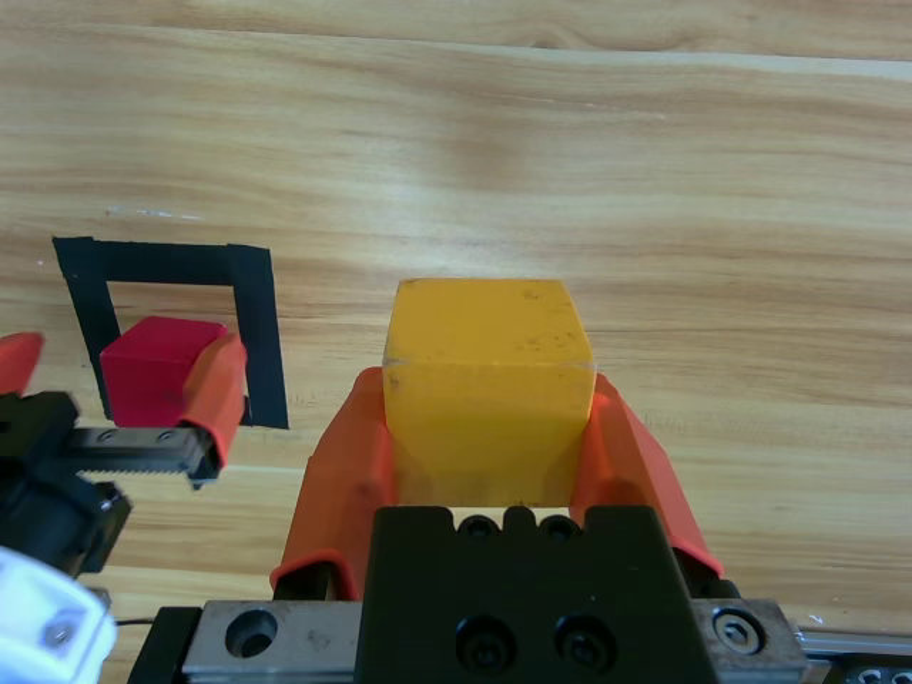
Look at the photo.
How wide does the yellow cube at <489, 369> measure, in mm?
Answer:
about 43 millimeters
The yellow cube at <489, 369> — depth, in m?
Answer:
about 0.112 meters
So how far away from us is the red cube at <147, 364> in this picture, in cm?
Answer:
about 24.1 centimeters
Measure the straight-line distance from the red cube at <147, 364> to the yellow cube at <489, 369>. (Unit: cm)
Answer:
about 19.1 centimeters
